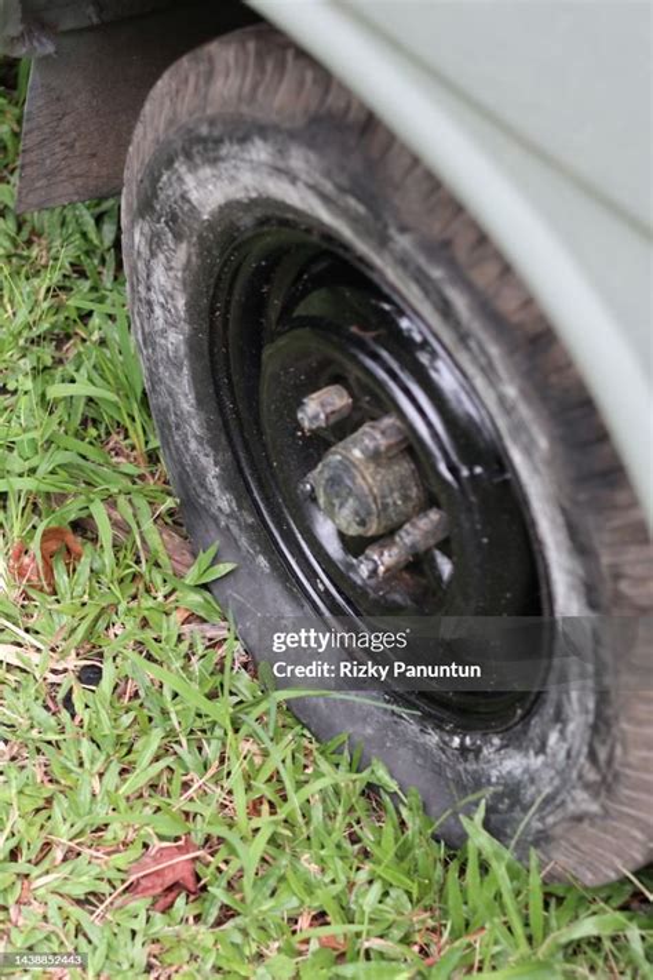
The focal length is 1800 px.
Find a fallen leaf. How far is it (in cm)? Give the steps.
Position in the image: (166, 873)
Endpoints: (130, 897), (197, 849)
Apparent size = sqrt((197 - 130)**2 + (897 - 849)**2) = 82 px
Real size ~ 5.3 cm
Depth = focal length * real size / apparent size = 1800 * 5.3 / 82 = 116.3 cm
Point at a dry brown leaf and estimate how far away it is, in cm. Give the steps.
Position in the image: (48, 550)
Endpoints: (13, 578), (76, 538)
Apparent size = sqrt((76 - 13)**2 + (578 - 538)**2) = 75 px
Real size ~ 5.5 cm
Depth = focal length * real size / apparent size = 1800 * 5.5 / 75 = 132.0 cm
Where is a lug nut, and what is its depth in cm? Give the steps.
Position in the image: (402, 545)
Endpoints: (360, 574), (445, 516)
Apparent size = sqrt((445 - 360)**2 + (574 - 516)**2) = 103 px
Real size ~ 6.2 cm
Depth = focal length * real size / apparent size = 1800 * 6.2 / 103 = 108.3 cm
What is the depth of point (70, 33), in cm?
120.8
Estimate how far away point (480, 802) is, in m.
1.116
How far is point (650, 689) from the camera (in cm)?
94.8
